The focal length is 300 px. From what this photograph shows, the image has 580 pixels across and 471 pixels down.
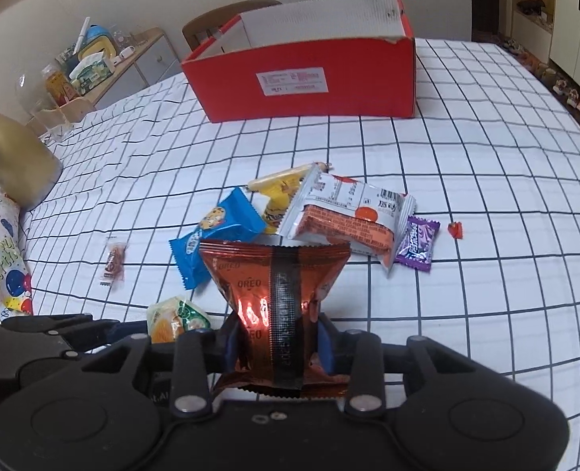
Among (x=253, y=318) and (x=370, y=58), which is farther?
(x=370, y=58)

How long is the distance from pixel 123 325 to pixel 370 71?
336mm

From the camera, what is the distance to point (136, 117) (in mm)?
512

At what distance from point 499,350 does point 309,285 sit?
16.5 cm

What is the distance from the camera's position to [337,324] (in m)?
0.213

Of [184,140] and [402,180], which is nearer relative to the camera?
[402,180]

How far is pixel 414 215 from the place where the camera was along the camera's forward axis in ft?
0.812

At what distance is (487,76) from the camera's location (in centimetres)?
34.5

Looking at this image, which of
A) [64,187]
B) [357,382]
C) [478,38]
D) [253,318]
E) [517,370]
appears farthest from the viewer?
[478,38]

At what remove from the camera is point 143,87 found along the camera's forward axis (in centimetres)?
87.2

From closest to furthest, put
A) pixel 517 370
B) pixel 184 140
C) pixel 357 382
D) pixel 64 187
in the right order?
pixel 357 382
pixel 517 370
pixel 184 140
pixel 64 187

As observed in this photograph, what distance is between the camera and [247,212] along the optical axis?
0.257m

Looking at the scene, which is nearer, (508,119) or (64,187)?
(508,119)

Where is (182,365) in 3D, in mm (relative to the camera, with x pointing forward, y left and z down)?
(70, 28, 34)

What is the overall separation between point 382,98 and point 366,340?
301 millimetres

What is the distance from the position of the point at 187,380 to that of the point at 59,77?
3.288ft

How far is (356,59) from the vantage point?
26.9cm

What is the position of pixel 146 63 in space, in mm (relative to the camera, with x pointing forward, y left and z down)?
(880, 526, -652)

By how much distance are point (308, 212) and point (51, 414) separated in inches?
8.01

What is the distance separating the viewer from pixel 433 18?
0.871 m

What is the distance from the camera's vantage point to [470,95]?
324 millimetres

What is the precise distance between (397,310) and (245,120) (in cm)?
31.8

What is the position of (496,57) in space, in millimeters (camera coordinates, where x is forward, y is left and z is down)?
(376, -385, -336)
